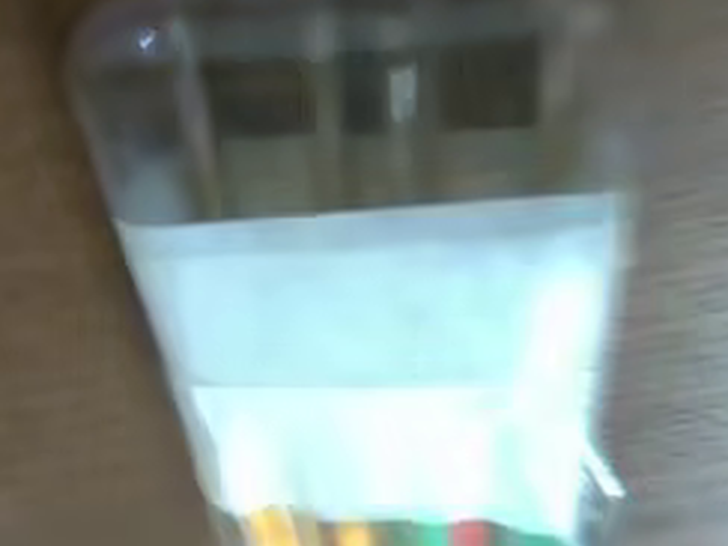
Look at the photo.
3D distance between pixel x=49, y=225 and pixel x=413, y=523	7.6 cm
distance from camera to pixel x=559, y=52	14.8 cm
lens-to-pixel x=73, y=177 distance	16.2 cm
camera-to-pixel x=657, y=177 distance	15.6 cm
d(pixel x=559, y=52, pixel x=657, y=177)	2.7 cm
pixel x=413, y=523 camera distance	15.3 cm
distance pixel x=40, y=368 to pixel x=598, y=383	9.9 cm
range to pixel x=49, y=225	16.6 cm
